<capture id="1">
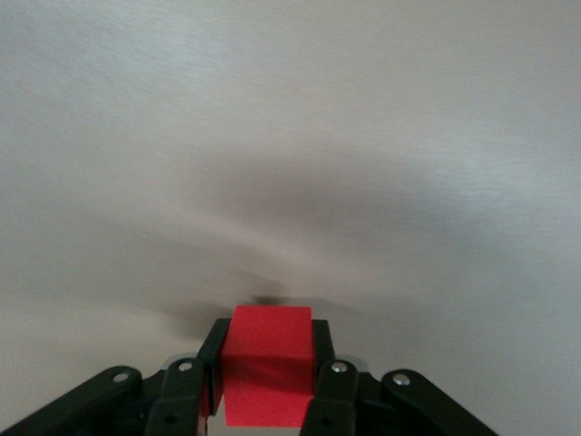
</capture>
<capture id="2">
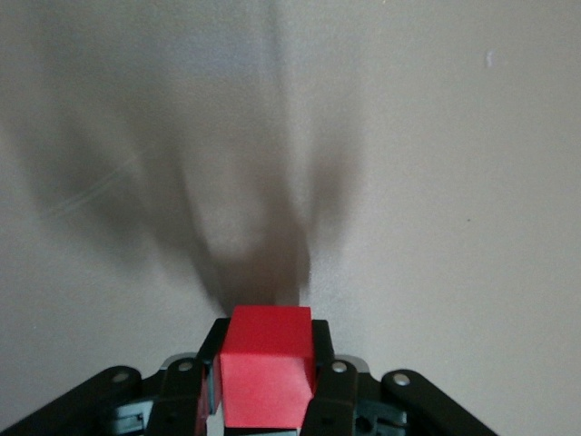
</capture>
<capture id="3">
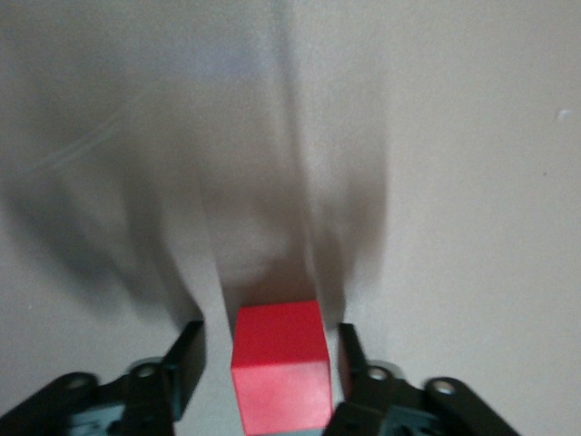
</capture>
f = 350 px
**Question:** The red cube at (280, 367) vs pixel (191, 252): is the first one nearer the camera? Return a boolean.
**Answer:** True

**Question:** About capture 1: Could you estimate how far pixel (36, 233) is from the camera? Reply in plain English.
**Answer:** About 16.2 cm.

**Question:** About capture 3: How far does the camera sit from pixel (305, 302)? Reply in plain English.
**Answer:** That's 15.6 cm.

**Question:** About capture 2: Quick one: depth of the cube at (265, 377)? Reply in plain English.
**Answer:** I'd estimate 12.5 cm.

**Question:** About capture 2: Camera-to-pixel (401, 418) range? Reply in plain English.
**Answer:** Depth: 10.2 cm.

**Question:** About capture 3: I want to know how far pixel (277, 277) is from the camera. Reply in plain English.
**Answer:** The depth is 15.1 cm.

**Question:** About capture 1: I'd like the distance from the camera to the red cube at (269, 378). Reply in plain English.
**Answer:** Roughly 12.6 cm.

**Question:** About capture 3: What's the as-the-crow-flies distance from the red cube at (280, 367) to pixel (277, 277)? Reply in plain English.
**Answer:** They're about 4.1 cm apart.

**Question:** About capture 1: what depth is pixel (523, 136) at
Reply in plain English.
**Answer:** The depth is 15.8 cm.

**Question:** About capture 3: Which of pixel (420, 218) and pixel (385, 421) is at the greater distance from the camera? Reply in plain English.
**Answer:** Pixel (420, 218) is more distant.

